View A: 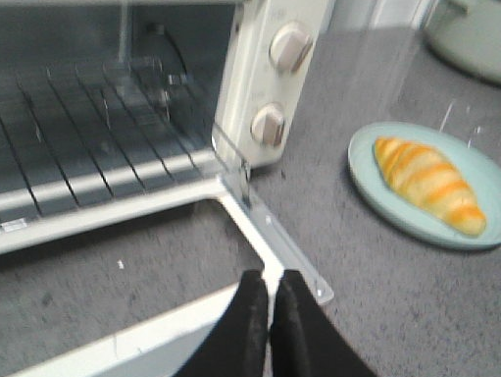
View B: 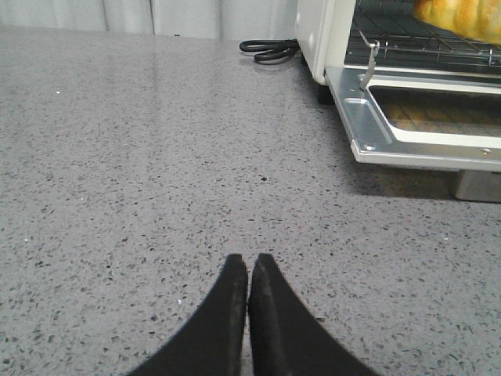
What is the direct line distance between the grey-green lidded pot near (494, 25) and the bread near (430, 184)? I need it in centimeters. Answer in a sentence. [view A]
The direct distance between the grey-green lidded pot near (494, 25) and the bread near (430, 184) works out to 39.9 cm.

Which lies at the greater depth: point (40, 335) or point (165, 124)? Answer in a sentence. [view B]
For point (40, 335) versus point (165, 124), the deeper object is point (165, 124).

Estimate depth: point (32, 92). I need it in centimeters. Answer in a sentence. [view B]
The image puts point (32, 92) at a depth of 38.2 cm.

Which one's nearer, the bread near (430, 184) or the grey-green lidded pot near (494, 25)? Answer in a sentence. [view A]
Between the bread near (430, 184) and the grey-green lidded pot near (494, 25), the lens is nearest to the bread.

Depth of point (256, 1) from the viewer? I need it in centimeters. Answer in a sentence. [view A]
The camera sees point (256, 1) at a depth of 34.7 cm.

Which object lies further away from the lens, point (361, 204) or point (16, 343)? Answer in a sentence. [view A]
Seen from the camera, of point (361, 204) and point (16, 343) the further one is point (361, 204).

